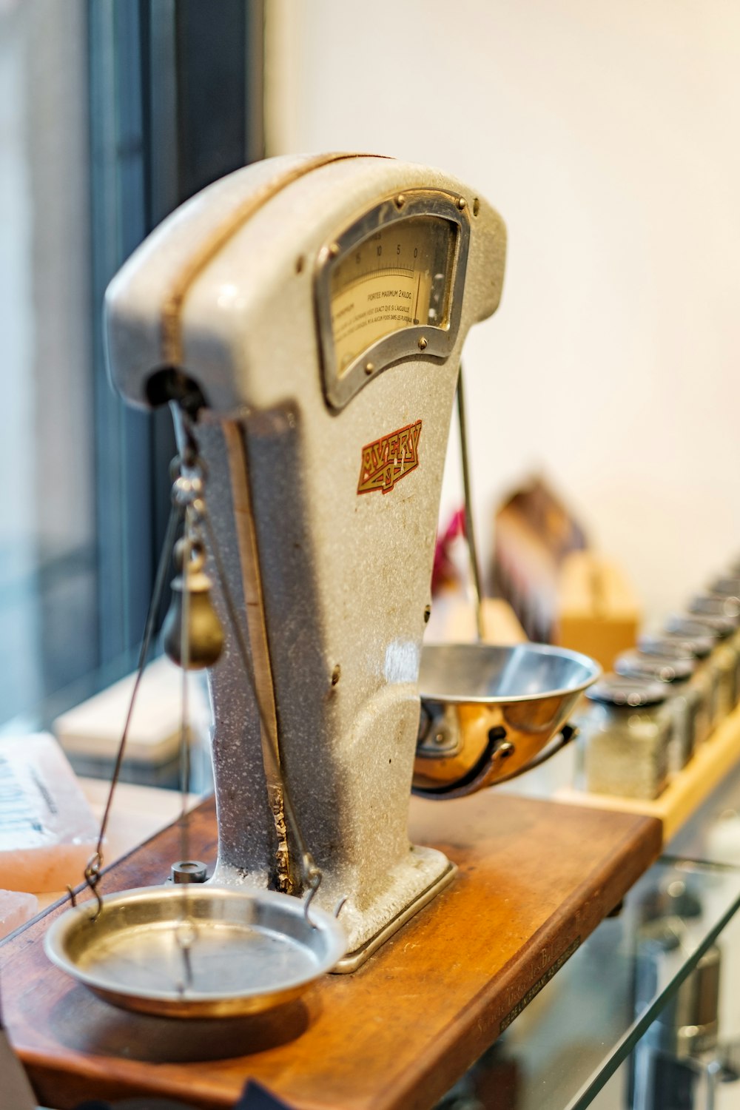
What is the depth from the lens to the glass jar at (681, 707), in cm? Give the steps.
Edges: (624, 652), (686, 763)
Actual size across the line of sight: about 10.6 cm
Size in the image = sqrt((686 - 624)^2 + (763 - 652)^2) = 127 px
Focal length: about 2470 px
Distance = focal length * actual size / size in the image = 2470 * 10.6 / 127 = 206.2 cm
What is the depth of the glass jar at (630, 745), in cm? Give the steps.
Edges: (625, 677), (625, 798)
Actual size across the line of sight: about 9.5 cm
Size in the image = 798 - 677 = 121 px
Distance = focal length * actual size / size in the image = 2470 * 9.5 / 121 = 193.9 cm
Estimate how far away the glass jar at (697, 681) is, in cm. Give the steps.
Edges: (642, 638), (705, 740)
Actual size across the line of sight: about 10.5 cm
Size in the image = sqrt((705 - 642)^2 + (740 - 638)^2) = 120 px
Distance = focal length * actual size / size in the image = 2470 * 10.5 / 120 = 216.1 cm
